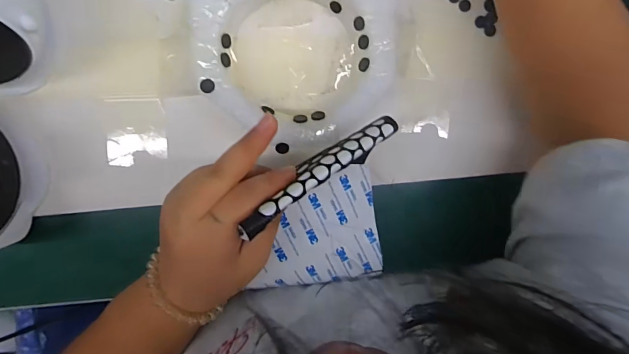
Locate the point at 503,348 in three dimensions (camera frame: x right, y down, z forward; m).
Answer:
(0.121, 0.110, 0.252)

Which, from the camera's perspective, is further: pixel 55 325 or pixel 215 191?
pixel 55 325

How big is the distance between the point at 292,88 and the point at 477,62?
16.1 cm

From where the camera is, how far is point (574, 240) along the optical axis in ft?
0.763

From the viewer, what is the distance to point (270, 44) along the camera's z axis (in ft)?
1.028

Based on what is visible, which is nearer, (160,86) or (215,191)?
(215,191)

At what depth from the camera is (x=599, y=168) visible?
0.236 m

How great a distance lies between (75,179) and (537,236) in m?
0.337

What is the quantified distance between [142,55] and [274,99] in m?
0.105

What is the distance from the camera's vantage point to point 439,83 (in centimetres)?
33.6

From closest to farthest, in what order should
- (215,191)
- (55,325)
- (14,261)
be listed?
(215,191) < (14,261) < (55,325)

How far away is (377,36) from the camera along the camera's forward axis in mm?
287

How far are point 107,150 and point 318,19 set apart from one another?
0.642 ft

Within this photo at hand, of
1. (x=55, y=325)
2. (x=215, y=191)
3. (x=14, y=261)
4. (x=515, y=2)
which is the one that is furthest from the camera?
(x=55, y=325)

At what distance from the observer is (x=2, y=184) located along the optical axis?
0.834ft

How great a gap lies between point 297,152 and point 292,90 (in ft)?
0.194

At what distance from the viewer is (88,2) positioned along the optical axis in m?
0.291

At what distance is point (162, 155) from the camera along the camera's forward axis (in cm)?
31.3

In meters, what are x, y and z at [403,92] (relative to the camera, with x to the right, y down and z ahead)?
(0.075, -0.071, 0.331)

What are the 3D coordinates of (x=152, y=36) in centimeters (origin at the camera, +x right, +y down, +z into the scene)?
(-12.5, -10.8, 30.3)

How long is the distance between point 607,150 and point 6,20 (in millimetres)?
353

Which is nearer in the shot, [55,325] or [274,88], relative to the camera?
[274,88]

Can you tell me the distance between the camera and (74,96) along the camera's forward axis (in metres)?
0.295
